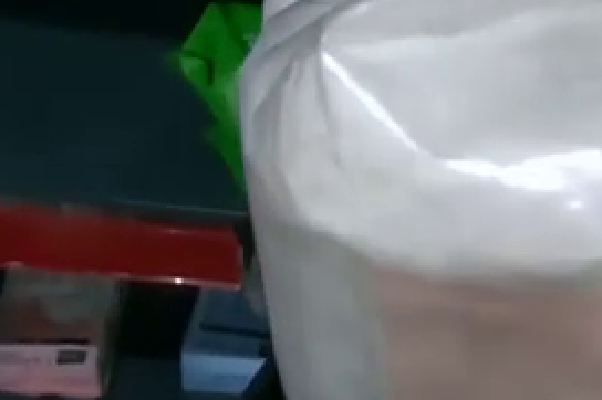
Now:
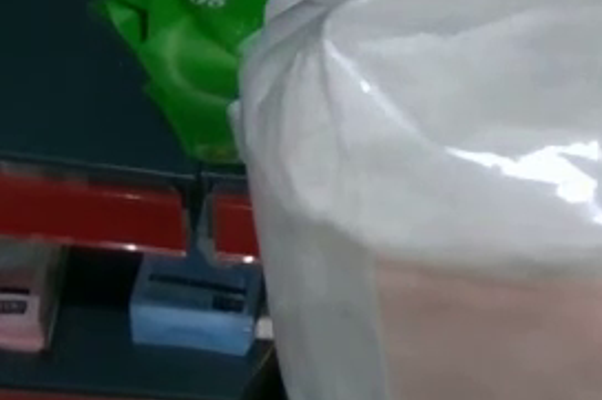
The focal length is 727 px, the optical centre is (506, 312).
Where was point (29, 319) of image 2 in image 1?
[87, 368]
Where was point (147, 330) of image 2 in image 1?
[195, 377]
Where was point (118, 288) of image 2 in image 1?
[171, 338]
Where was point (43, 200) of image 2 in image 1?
[112, 239]
